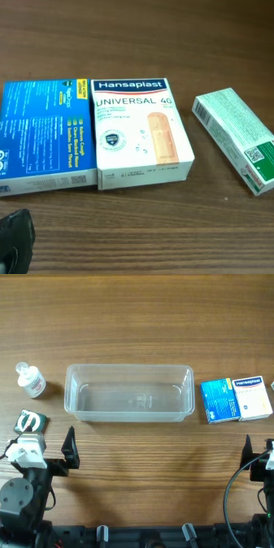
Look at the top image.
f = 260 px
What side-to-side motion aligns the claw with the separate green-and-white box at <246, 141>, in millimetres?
77 mm to the right.
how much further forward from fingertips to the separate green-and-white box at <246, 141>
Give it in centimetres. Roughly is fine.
Still 16 cm.
